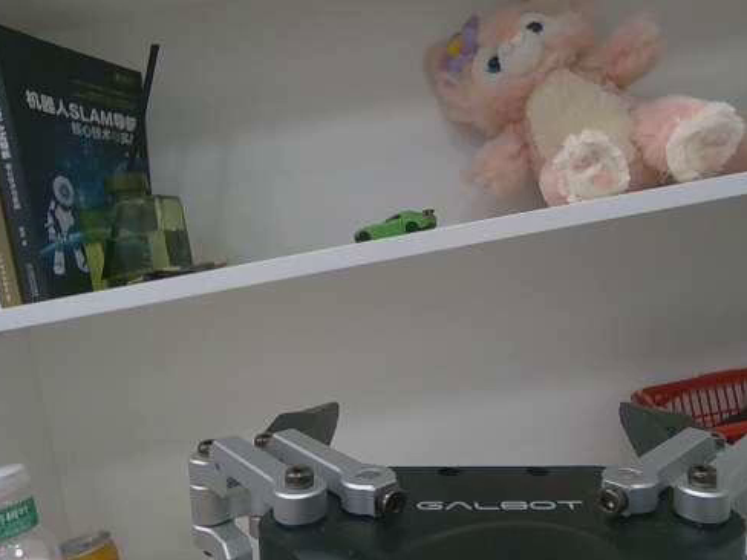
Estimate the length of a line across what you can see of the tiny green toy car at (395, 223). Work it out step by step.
True size ≈ 7.9 cm
Edges: (355, 232), (435, 216)
Size in pixels = √((435 - 355)² + (232 - 216)²) = 82 px
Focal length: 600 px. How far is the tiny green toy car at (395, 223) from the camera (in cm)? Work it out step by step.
Distance from the camera = focal length × true size / size in pixels = 600 × 7.9 / 82 = 57.8 cm
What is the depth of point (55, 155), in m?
0.589
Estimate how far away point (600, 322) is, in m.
0.738
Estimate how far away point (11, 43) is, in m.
0.554
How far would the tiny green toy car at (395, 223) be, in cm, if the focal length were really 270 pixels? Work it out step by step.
Distance from the camera = focal length × true size / size in pixels = 270 × 7.9 / 82 = 26.0 cm
